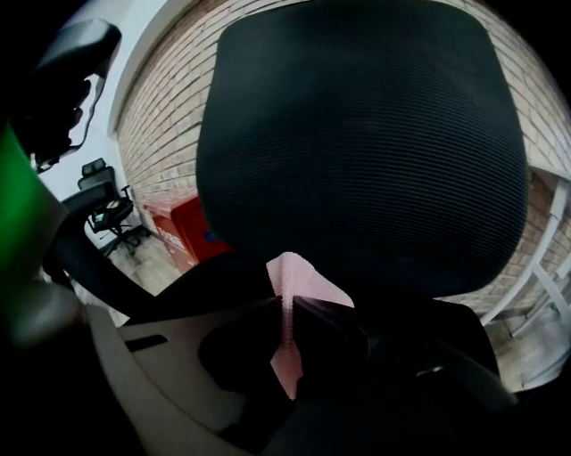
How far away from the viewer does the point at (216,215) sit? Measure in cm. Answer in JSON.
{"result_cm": 20.7}
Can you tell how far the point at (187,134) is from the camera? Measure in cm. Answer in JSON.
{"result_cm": 39.8}
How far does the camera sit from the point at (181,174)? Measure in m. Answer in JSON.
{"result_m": 0.517}
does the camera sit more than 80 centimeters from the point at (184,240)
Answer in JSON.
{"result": false}
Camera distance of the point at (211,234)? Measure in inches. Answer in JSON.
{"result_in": 15.7}
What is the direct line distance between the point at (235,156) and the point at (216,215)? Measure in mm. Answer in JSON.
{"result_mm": 104}
